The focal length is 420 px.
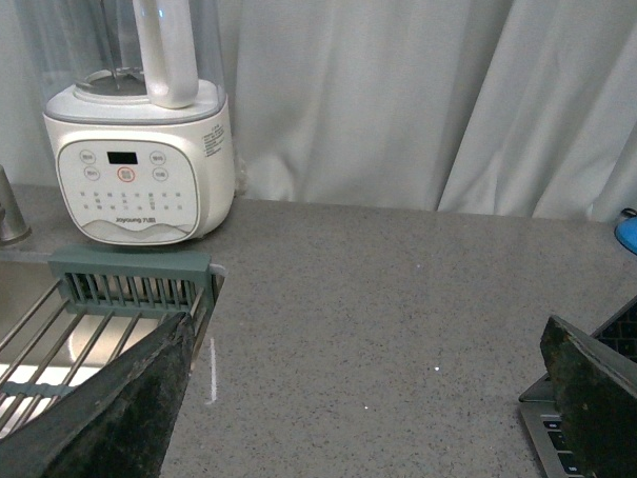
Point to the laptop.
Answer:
(561, 438)

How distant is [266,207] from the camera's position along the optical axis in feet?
2.163

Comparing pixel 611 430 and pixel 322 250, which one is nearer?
pixel 611 430

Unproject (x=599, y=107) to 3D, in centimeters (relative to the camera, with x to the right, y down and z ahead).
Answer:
(39.0, -18.2, 57.6)

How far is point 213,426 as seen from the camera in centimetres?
34.1

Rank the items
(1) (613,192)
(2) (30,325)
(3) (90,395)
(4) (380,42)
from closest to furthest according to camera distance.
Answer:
1. (3) (90,395)
2. (2) (30,325)
3. (4) (380,42)
4. (1) (613,192)

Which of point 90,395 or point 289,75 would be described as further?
point 289,75

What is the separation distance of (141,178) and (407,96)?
36.2cm

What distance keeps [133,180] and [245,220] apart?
0.613 ft

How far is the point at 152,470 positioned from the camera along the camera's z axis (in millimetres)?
81

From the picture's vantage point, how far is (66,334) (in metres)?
0.511

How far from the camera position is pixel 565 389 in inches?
3.40

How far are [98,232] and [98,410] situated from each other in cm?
49.5

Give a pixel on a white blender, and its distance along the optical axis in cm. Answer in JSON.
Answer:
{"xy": [141, 148], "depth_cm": 45.3}

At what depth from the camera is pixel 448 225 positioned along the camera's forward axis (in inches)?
25.49

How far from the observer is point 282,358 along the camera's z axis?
1.329ft

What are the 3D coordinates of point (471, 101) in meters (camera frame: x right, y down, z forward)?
(0.219, -0.197, 0.601)

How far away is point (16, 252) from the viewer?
1.754 ft

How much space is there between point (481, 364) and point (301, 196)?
1.279 feet

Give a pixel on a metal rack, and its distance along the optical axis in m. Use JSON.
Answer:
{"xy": [51, 327], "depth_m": 0.515}
